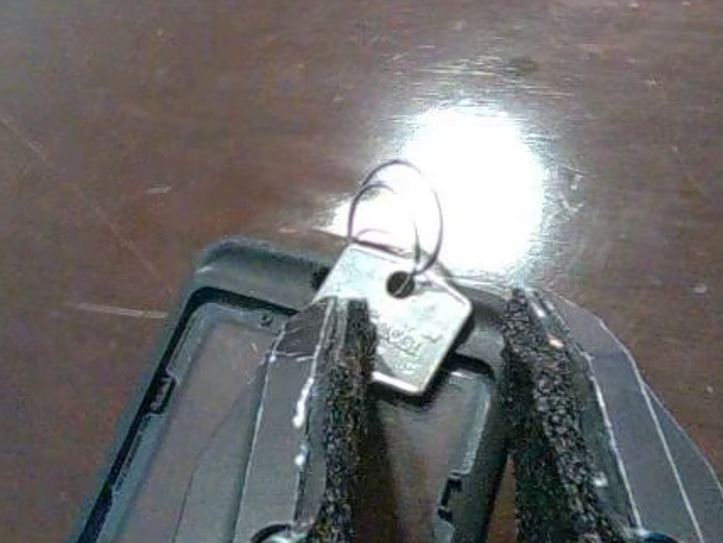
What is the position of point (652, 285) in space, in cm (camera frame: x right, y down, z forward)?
(5.0, 0.2, 11.9)

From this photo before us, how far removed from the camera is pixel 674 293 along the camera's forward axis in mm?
117

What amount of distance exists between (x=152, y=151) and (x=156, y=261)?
0.028m

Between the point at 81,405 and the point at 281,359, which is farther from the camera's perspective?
the point at 81,405

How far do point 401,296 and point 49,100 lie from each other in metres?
0.107

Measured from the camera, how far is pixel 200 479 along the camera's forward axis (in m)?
0.074

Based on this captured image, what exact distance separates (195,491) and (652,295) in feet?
0.273

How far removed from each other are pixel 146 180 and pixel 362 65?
55 millimetres

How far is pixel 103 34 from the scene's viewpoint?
0.170 m

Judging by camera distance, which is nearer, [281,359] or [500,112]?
[281,359]

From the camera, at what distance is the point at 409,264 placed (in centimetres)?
13.1

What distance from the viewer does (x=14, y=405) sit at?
0.454ft

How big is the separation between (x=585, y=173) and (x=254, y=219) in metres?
0.067

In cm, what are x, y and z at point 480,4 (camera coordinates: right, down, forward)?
(2.6, -5.9, 14.9)

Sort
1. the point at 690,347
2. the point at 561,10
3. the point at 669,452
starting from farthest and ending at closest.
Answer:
the point at 561,10, the point at 690,347, the point at 669,452

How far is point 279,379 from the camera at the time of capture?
3.34 inches

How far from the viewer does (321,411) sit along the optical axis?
0.265 ft

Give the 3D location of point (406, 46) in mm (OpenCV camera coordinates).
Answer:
(10, -50, 150)

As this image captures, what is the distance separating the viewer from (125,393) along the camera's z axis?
0.134m

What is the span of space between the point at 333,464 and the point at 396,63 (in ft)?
0.321

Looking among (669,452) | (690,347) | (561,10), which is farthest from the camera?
(561,10)

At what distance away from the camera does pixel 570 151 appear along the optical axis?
0.133 meters
